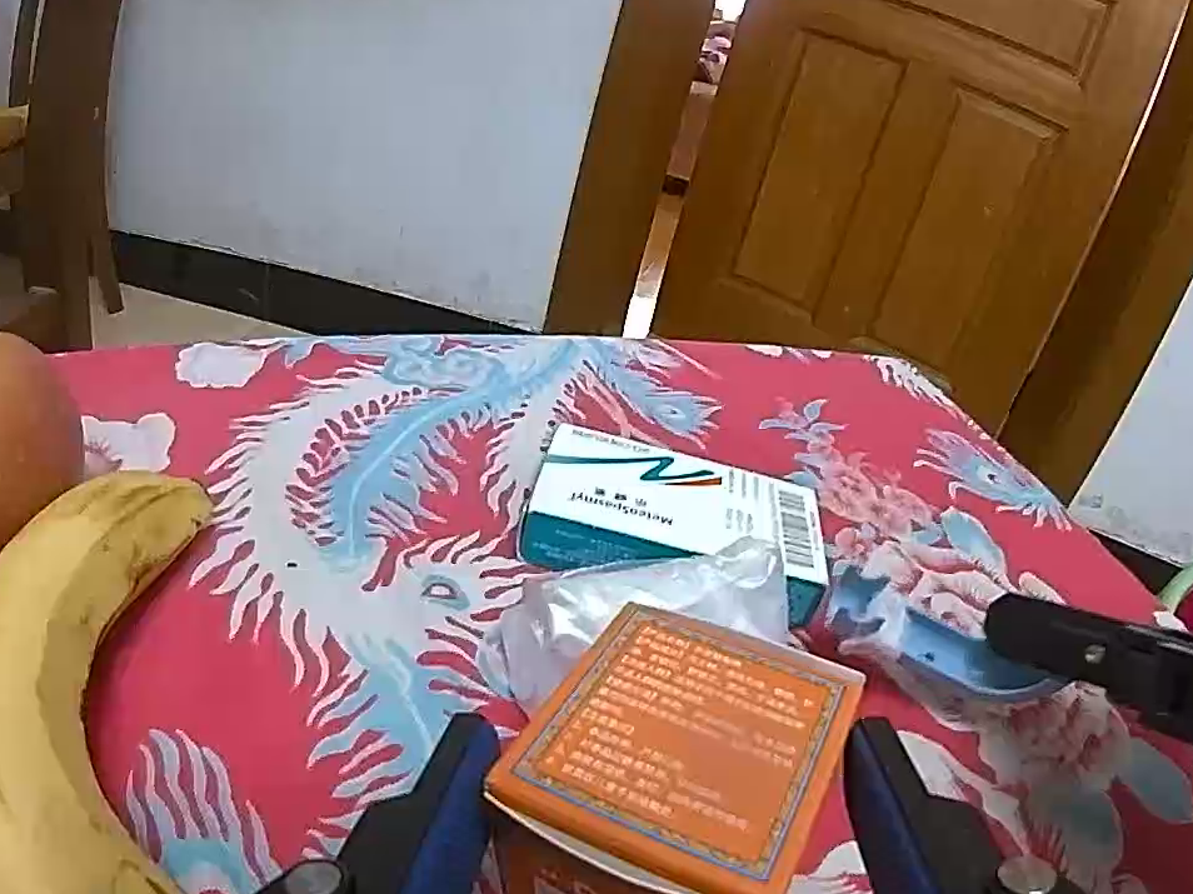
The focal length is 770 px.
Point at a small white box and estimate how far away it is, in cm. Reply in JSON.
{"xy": [609, 499], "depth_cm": 22.1}
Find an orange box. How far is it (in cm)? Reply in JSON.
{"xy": [664, 787], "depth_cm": 9.9}
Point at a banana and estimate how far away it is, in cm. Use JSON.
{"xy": [109, 549], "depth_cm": 14.2}
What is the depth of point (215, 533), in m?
0.191
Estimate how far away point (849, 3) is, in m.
1.191
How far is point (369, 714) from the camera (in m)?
0.165
